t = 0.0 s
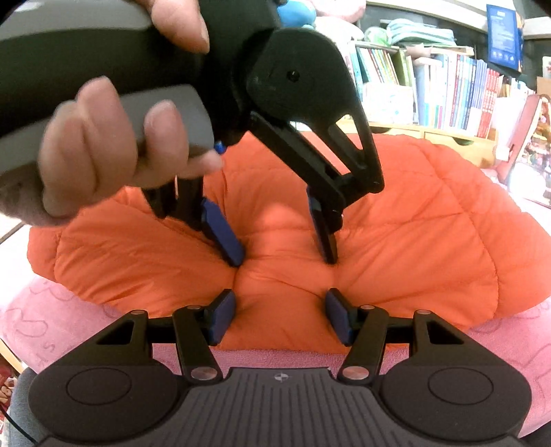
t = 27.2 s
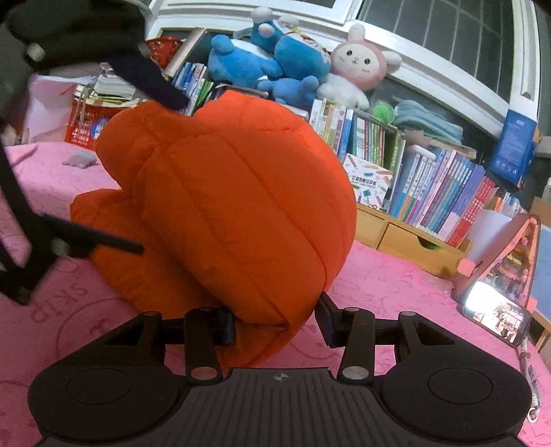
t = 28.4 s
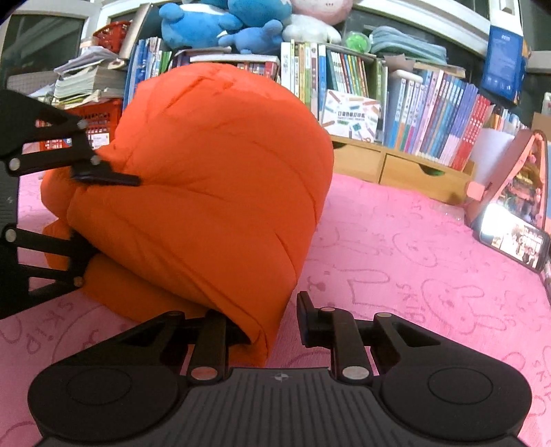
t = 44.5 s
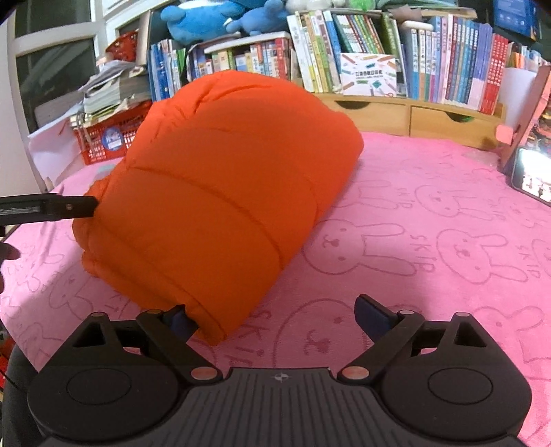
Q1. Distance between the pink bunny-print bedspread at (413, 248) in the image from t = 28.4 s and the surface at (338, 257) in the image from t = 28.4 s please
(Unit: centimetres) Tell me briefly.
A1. Somewhere around 11.6 centimetres.

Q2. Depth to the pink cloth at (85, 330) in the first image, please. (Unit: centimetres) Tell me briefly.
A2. That's 15.6 centimetres.

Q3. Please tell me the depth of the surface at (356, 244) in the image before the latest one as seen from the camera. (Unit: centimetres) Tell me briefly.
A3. Close to 27.7 centimetres.

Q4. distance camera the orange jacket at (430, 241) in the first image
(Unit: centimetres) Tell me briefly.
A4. Roughly 15.3 centimetres.

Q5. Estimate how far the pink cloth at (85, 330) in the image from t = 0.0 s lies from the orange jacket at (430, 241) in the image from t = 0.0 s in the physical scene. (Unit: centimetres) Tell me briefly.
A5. 27.0 centimetres

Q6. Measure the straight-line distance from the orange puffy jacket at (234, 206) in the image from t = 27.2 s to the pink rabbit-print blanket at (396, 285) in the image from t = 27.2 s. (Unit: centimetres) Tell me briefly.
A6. That's roughly 36.4 centimetres.

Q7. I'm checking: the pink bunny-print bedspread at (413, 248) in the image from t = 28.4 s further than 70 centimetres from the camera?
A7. No.

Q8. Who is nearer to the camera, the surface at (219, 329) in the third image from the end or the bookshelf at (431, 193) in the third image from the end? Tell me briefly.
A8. Should be the surface at (219, 329) in the third image from the end.

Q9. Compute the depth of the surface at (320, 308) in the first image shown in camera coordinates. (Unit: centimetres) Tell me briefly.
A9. 14.8 centimetres from the camera.

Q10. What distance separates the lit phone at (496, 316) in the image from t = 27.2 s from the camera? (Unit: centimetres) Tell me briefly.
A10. 33.7 centimetres, roughly.

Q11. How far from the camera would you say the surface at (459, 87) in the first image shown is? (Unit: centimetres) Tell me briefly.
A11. The depth is 46.4 centimetres.

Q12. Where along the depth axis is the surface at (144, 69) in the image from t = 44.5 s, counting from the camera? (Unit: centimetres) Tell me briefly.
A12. The depth is 48.0 centimetres.

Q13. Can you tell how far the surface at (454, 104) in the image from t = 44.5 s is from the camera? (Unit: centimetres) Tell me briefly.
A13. Its depth is about 41.9 centimetres.

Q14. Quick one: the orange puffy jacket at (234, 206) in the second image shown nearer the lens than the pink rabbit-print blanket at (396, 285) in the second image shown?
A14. Yes.

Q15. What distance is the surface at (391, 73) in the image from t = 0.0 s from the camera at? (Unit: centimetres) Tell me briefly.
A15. It's 51.3 centimetres away.

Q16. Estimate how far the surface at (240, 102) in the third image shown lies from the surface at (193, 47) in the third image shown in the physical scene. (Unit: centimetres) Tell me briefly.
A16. Around 44.9 centimetres.

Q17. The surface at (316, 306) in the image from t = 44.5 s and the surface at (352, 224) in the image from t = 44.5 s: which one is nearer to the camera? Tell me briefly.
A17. the surface at (316, 306) in the image from t = 44.5 s

